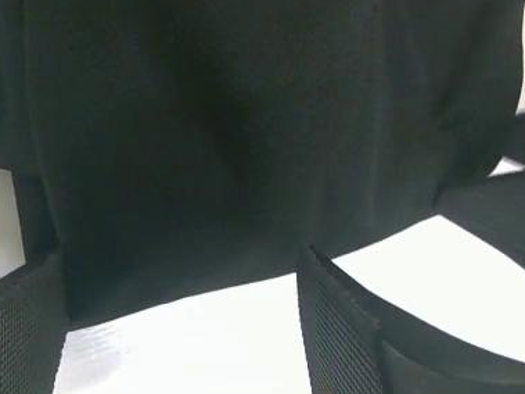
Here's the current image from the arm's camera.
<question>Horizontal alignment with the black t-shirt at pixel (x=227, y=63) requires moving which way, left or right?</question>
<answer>Right.</answer>
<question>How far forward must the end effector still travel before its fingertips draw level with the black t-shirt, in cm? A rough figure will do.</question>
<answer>About 3 cm.</answer>
